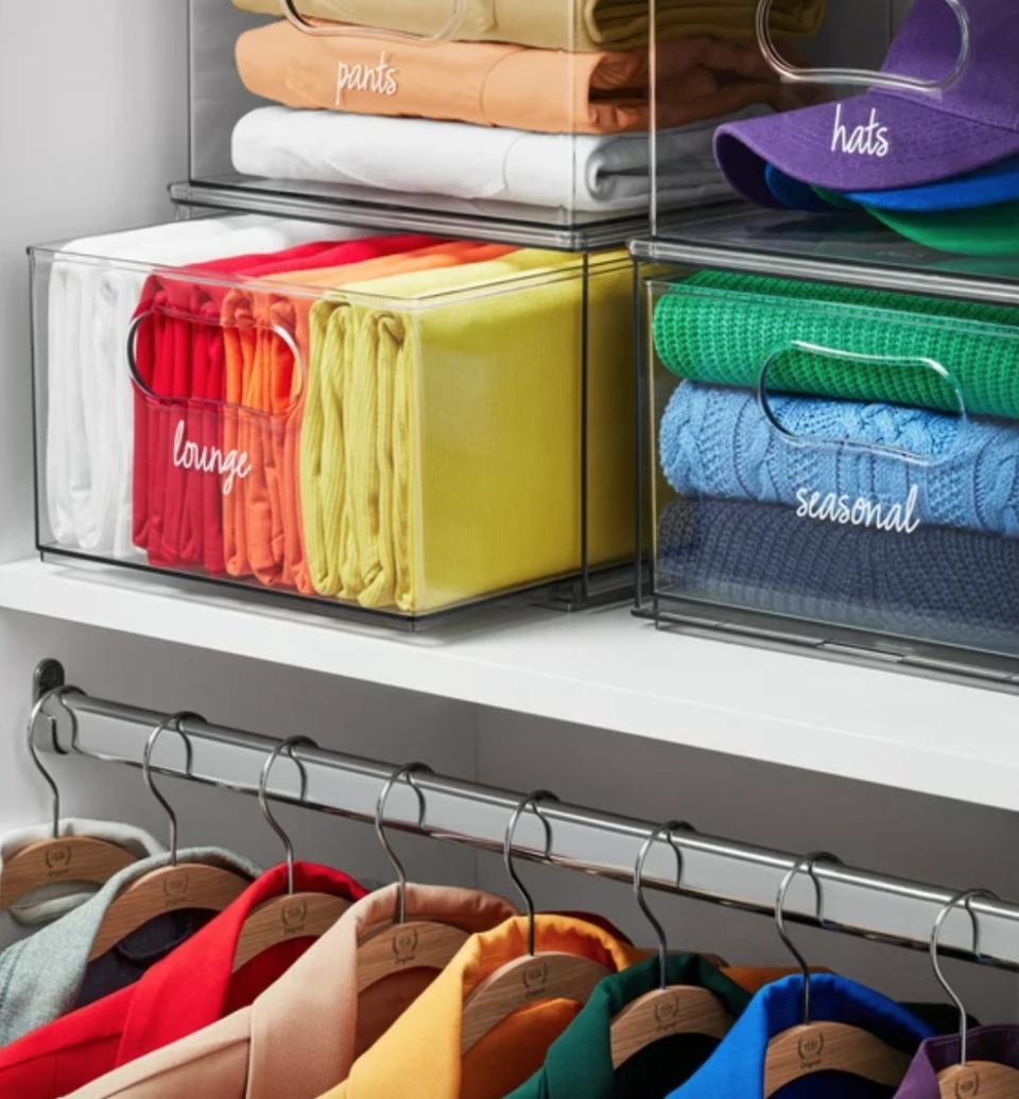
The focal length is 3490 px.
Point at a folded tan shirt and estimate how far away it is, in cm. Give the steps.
Pixel: (504, 79)
Endpoints: (241, 69), (781, 91)
Size in pixels = √((781 − 241)² + (91 − 69)²) = 540 px
Actual size ≈ 37.9 cm
Distance from the camera = focal length × actual size ÷ size in pixels = 3490 × 37.9 ÷ 540 = 244.9 cm
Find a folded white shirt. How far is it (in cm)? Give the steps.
Pixel: (475, 159)
Endpoints: (234, 142), (721, 177)
Size in pixels = √((721 − 234)² + (177 − 142)²) = 488 px
Actual size ≈ 34.6 cm
Distance from the camera = focal length × actual size ÷ size in pixels = 3490 × 34.6 ÷ 488 = 247.4 cm
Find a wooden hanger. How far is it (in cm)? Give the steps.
Pixel: (529, 966)
Endpoints: (467, 1051), (553, 795)
Size in pixels = √((553 − 467)² + (1051 − 795)²) = 270 px
Actual size ≈ 18.1 cm
Distance from the camera = focal length × actual size ÷ size in pixels = 3490 × 18.1 ÷ 270 = 234.0 cm
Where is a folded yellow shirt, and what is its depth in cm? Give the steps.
Pixel: (466, 431)
Endpoints: (338, 596), (608, 253)
Size in pixels = √((608 − 338)² + (596 − 253)²) = 437 px
Actual size ≈ 29.9 cm
Distance from the camera = focal length × actual size ÷ size in pixels = 3490 × 29.9 ÷ 437 = 238.8 cm
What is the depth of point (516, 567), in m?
2.43
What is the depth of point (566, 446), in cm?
243.8
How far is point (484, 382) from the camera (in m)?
2.37
